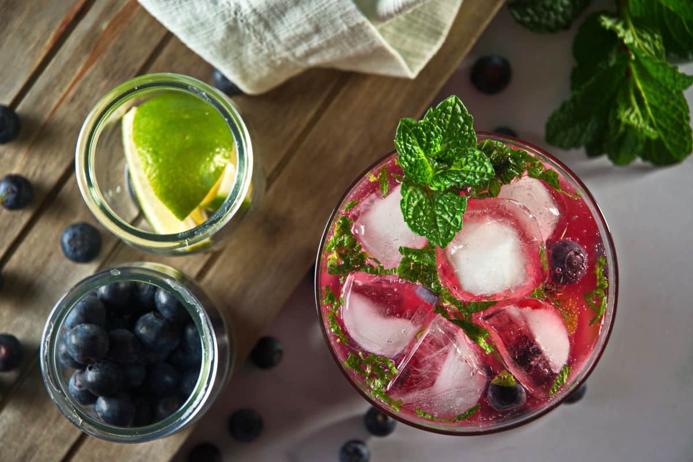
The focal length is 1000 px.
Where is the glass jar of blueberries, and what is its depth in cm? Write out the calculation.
Pixel: (136, 353)
Edge pixels: (43, 374), (228, 331)
Apparent size = √((228 - 43)² + (374 - 331)²) = 190 px
Real size ≈ 6.6 cm
Depth = focal length · real size / apparent size = 1000 · 6.6 / 190 = 34.7 cm
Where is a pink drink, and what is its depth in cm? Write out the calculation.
Pixel: (470, 272)
Edge pixels: (328, 341), (615, 266)
Apparent size = √((615 - 328)² + (341 - 266)²) = 297 px
Real size ≈ 9.6 cm
Depth = focal length · real size / apparent size = 1000 · 9.6 / 297 = 32.3 cm
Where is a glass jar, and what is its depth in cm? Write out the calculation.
Pixel: (201, 320)
Edge pixels: (44, 378), (228, 330)
Apparent size = √((228 - 44)² + (378 - 330)²) = 190 px
Real size ≈ 6.5 cm
Depth = focal length · real size / apparent size = 1000 · 6.5 / 190 = 34.2 cm
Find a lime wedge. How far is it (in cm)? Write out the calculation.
Pixel: (178, 149)
Edge pixels: (167, 93), (189, 215)
Apparent size = √((189 - 167)² + (215 - 93)²) = 124 px
Real size ≈ 4.3 cm
Depth = focal length · real size / apparent size = 1000 · 4.3 / 124 = 34.7 cm
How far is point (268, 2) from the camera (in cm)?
34.8
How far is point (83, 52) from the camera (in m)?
0.38
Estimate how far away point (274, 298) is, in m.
0.38
